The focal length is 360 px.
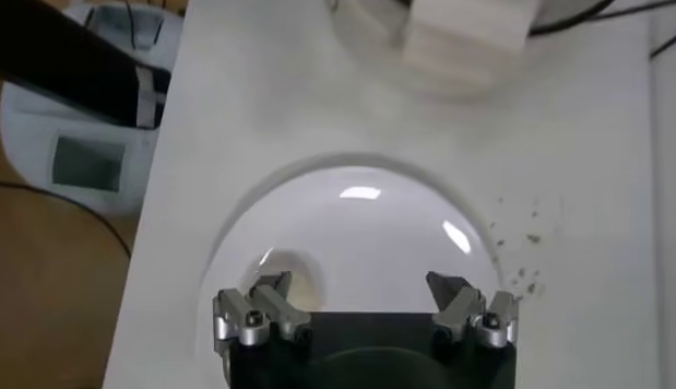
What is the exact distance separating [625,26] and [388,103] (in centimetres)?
34.1

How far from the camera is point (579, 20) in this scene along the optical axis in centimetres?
29.6

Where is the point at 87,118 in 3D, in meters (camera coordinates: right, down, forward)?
(-0.620, -0.188, 0.889)

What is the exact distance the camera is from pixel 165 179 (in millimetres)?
403

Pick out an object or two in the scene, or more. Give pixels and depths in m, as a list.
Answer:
- plate (362, 243): 0.398 m

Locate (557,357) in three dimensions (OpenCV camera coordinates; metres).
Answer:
(0.246, 0.183, 0.393)

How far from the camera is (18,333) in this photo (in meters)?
1.079

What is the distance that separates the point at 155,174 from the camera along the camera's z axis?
1.321 feet

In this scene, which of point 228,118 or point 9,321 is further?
point 9,321

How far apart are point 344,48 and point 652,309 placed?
0.475m

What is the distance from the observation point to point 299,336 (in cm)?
14.7

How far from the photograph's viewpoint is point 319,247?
15.52 inches

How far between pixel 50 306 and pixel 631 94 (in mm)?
1482

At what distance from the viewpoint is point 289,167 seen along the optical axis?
412 millimetres

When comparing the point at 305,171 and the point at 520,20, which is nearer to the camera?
the point at 520,20

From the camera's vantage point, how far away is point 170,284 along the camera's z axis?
0.385m

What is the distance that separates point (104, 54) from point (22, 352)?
3.035ft

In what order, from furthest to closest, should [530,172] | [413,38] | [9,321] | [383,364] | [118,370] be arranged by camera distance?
[9,321] > [530,172] > [118,370] > [413,38] > [383,364]
